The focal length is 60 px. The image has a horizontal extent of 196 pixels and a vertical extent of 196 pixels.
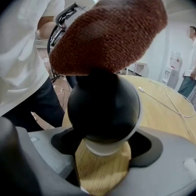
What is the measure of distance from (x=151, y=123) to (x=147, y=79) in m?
0.357

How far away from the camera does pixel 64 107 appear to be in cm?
134.1

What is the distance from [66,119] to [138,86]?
0.313 metres

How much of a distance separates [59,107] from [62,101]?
56.24 inches

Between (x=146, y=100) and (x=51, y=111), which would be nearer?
(x=146, y=100)

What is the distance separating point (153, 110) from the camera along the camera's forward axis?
12.0 centimetres

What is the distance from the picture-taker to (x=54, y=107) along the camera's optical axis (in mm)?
287

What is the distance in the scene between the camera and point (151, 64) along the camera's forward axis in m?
1.245

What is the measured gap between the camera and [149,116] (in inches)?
4.35

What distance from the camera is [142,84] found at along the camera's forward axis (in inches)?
9.66

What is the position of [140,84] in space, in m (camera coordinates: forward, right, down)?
(0.252, 0.222, -0.071)

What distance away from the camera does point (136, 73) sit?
238.1 cm

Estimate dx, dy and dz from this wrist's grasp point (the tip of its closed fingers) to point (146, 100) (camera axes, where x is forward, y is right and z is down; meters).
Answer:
(0.047, 0.155, -0.041)

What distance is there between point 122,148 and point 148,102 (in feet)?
0.520

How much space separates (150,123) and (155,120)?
0.068ft

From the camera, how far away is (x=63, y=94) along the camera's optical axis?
1858 mm

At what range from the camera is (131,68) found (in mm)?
2775

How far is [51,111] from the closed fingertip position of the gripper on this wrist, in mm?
303

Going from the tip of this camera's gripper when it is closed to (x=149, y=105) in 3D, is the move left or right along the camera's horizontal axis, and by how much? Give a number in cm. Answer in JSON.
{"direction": "right", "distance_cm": 14.9}

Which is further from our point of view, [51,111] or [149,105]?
[51,111]

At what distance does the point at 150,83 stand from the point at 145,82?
29 mm

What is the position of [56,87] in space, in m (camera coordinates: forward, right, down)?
(2.407, -1.933, -0.473)

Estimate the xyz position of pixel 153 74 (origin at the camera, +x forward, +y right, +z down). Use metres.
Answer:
(1.255, 1.697, -0.745)
